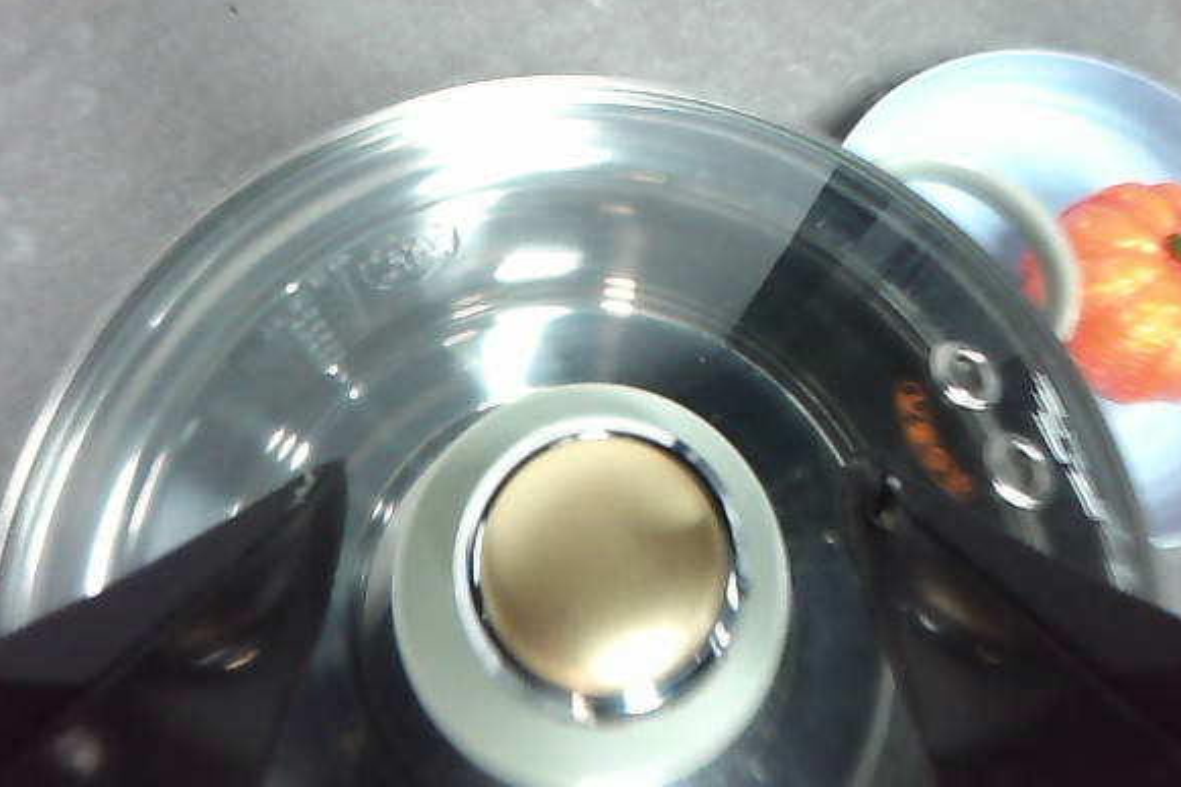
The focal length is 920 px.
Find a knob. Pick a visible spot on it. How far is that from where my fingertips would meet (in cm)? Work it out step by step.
Where the fingertips would meet: at (596, 486), depth ≈ 13.3 cm
Knob: at (602, 574), depth ≈ 13.9 cm
Forward = object depth - fingertip depth = 13.9 - 13.3 = 0.6 cm
Right of the fingertips ≈ 0.1 cm
Down from the fingertips ≈ 1.4 cm
Distance = √(forward² + right² + down²) = √(0.6² + 0.1² + 1.4²) = 1.5 cm
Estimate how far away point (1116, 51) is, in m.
0.416
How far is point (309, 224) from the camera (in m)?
0.223
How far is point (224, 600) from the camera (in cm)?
9.5
